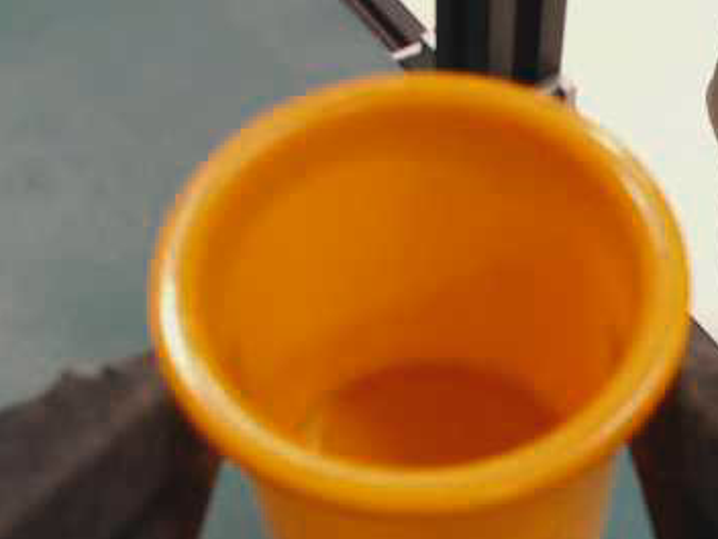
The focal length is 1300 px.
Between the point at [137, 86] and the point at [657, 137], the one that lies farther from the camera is the point at [657, 137].
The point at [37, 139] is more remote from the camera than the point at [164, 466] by 0.140 meters.
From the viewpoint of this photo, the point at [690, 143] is 1.211 meters away.
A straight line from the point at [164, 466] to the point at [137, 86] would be 0.161 meters long.
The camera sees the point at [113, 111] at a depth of 0.275 meters.
